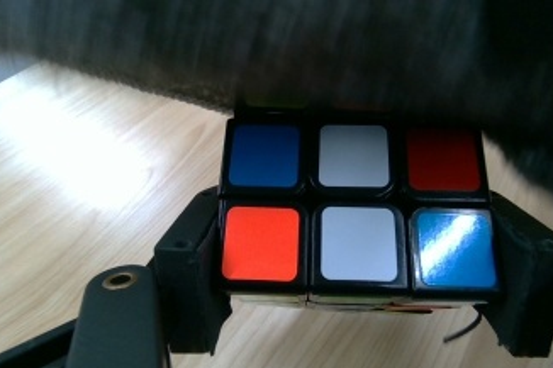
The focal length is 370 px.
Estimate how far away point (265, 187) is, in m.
0.084
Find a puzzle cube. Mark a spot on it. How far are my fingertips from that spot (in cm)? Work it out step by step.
Where the fingertips would meet: at (338, 228), depth ~ 11.4 cm
Puzzle cube: at (353, 207), depth ~ 8.3 cm
Ahead = object depth - fingertip depth = 8.3 - 11.4 = -3.1 cm
Right of the fingertips ~ 0.1 cm
Down from the fingertips ~ -0.7 cm
Distance = sqrt(ahead**2 + right**2 + down**2) = sqrt((-3.1)**2 + 0.1**2 + (-0.7)**2) = 3.2 cm
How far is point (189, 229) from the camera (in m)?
0.078
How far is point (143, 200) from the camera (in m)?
0.226
